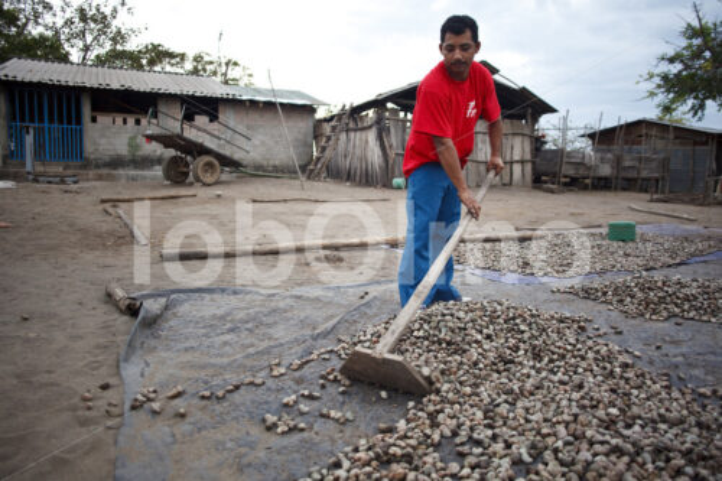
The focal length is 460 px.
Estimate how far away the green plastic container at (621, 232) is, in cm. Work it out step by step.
Edges: (607, 231), (636, 231)
Physical size: about 32.7 cm
Size in pixels = 636 - 607 = 29 px
Distance = focal length * physical size / size in pixels = 460 * 32.7 / 29 = 518.7 cm
